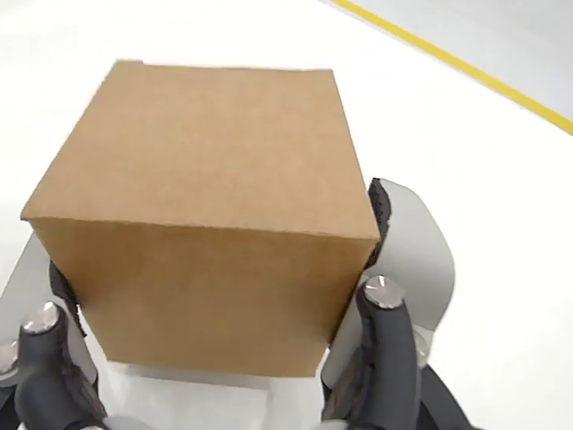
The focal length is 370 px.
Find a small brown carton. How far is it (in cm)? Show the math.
Location: (205, 199)
Endpoints: (22, 210), (375, 226)
Size in pixels = √((375 − 22)² + (226 − 210)²) = 353 px
True size ≈ 7.8 cm
Depth = focal length × true size / size in pixels = 370 × 7.8 / 353 = 8.2 cm
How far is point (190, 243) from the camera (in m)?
0.084
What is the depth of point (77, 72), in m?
0.297
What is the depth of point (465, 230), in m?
0.218
